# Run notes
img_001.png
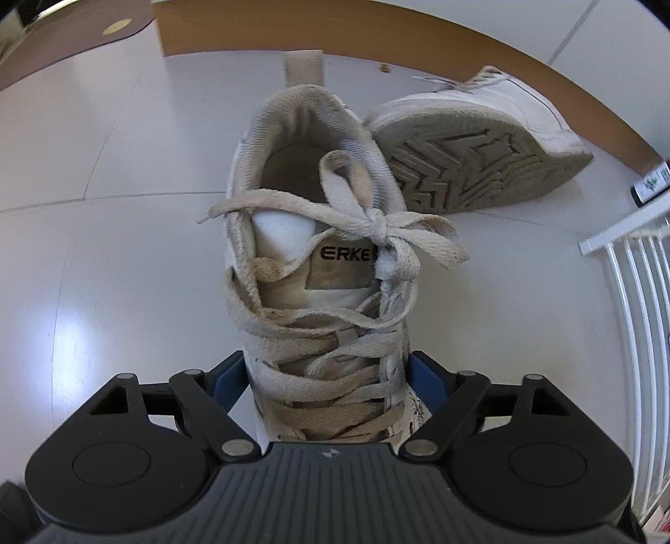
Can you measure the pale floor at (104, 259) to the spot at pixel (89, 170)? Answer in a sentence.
As the crow flies, the pale floor at (104, 259) to the spot at pixel (89, 170) is 104 millimeters.
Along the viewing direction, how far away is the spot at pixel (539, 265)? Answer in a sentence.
From where the picture was taken, the spot at pixel (539, 265) is about 252 millimeters away.
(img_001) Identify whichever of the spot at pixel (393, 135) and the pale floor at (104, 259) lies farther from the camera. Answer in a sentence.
Of the pair the spot at pixel (393, 135) and the pale floor at (104, 259), the one farther out is the pale floor at (104, 259).
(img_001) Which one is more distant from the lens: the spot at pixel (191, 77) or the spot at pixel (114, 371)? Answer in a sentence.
For the spot at pixel (191, 77) versus the spot at pixel (114, 371), the deeper object is the spot at pixel (191, 77).
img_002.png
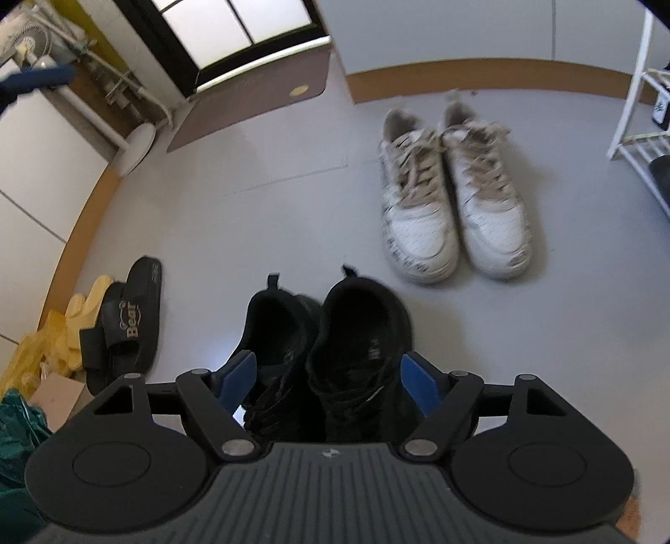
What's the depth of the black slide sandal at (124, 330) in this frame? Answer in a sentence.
Measured from the camera, the black slide sandal at (124, 330) is 484 millimeters away.
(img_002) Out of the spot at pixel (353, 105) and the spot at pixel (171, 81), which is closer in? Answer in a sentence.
Of the spot at pixel (353, 105) and the spot at pixel (171, 81), the lower depth value goes to the spot at pixel (353, 105).
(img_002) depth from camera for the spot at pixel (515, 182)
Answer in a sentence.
The spot at pixel (515, 182) lies at roughly 439 millimeters from the camera.
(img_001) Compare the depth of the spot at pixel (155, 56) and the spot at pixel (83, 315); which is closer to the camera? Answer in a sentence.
Looking at the spot at pixel (155, 56) and the spot at pixel (83, 315), what sits nearer the lens is the spot at pixel (83, 315).
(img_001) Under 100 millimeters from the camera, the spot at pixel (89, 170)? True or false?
false
